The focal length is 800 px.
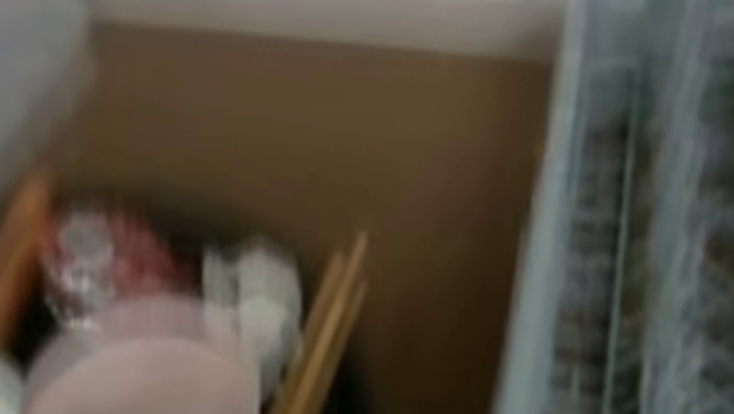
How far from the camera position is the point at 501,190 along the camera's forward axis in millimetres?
510

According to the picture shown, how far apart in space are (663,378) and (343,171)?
0.762 ft

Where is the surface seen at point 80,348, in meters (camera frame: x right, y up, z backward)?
(-0.148, -0.073, -0.392)

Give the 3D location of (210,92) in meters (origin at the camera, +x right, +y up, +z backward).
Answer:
(-0.118, 0.086, -0.597)

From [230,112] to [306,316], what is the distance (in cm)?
20.3

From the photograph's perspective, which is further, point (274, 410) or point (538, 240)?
point (274, 410)

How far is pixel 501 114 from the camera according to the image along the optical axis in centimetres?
55.6

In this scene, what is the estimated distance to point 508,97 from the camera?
566 mm

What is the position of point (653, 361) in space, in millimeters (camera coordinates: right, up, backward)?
(131, -73, -395)

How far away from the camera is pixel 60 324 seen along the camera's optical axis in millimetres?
459

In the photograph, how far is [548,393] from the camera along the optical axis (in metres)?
0.390

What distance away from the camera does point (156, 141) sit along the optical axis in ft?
1.854

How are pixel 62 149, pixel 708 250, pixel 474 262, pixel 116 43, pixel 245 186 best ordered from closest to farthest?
pixel 708 250
pixel 474 262
pixel 245 186
pixel 62 149
pixel 116 43

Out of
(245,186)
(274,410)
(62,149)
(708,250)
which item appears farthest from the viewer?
(62,149)

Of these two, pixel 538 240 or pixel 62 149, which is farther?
pixel 62 149

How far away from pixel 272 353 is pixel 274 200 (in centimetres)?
13.2

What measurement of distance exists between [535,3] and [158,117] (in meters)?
0.288

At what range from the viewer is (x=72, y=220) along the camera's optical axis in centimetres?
48.7

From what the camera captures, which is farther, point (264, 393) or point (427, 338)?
point (427, 338)

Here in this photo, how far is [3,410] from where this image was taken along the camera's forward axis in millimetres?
396

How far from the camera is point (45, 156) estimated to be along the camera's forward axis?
56.4 centimetres

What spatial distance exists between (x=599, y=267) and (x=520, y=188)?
85mm

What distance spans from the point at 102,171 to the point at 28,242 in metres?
0.095
